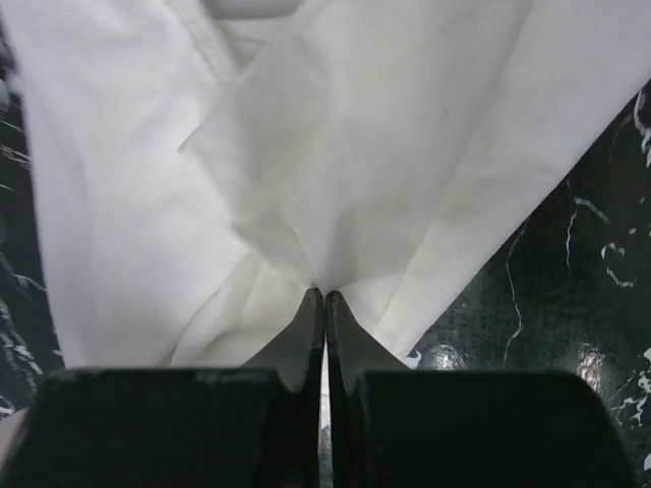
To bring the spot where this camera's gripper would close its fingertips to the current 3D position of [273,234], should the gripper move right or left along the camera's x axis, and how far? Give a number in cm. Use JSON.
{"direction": "left", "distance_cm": 2.3}

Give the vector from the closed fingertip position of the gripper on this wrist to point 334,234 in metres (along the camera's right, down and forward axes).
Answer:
(0.004, -0.025, 0.014)

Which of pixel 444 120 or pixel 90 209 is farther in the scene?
pixel 90 209

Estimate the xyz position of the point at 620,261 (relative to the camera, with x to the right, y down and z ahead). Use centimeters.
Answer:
(12.1, 0.6, 16.3)

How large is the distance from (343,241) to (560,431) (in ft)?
0.44

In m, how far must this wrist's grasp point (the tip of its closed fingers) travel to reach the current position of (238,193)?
0.06

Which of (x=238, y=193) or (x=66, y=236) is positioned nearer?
(x=238, y=193)

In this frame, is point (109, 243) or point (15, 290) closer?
point (109, 243)

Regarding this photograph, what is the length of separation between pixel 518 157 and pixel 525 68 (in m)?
0.03

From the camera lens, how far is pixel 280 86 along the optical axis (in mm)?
150

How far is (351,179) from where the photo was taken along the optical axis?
0.16m

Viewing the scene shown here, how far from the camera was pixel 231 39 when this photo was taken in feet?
0.49

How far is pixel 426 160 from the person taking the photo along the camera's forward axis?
15.3cm

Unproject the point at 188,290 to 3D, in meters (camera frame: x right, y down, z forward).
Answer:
(-0.069, 0.021, 0.196)

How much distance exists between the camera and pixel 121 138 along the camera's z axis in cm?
17.0

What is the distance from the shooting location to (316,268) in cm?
16.2

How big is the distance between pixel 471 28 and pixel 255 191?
0.325ft

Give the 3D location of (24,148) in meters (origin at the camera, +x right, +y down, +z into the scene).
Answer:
(-0.153, -0.050, 0.198)

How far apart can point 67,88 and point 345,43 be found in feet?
0.38

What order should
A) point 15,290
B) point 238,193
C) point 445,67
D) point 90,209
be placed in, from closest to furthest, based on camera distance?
point 445,67, point 238,193, point 90,209, point 15,290

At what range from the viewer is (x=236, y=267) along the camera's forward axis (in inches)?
7.33

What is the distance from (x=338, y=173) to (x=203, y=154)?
56 mm

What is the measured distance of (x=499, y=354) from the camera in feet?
0.65

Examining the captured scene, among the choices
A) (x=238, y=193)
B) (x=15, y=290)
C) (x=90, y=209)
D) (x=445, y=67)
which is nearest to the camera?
(x=445, y=67)

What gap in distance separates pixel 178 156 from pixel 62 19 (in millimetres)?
65

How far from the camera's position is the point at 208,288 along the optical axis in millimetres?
193

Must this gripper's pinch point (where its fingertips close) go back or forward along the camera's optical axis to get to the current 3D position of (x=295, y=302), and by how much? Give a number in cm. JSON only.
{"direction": "forward", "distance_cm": 3.8}
